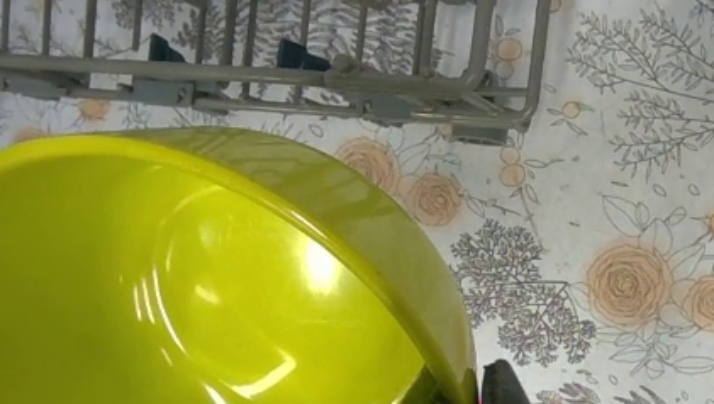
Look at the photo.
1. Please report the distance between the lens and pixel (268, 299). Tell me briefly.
The depth of pixel (268, 299) is 17.9cm.
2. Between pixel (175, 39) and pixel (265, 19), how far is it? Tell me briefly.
The straight-line distance between pixel (265, 19) and pixel (175, 39) is 5.7cm.
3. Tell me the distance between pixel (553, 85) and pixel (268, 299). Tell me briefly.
The straight-line distance between pixel (553, 85) and pixel (268, 299) is 22.4cm.
